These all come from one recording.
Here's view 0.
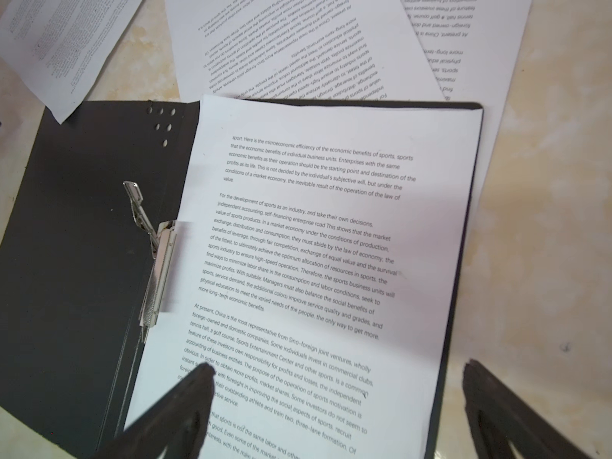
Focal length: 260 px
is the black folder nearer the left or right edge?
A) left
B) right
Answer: A
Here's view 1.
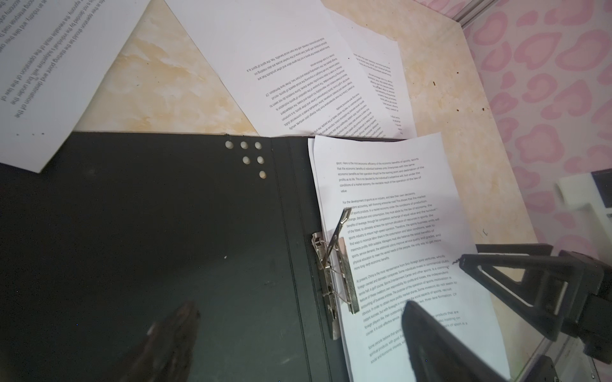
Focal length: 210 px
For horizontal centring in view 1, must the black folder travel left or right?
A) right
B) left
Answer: A
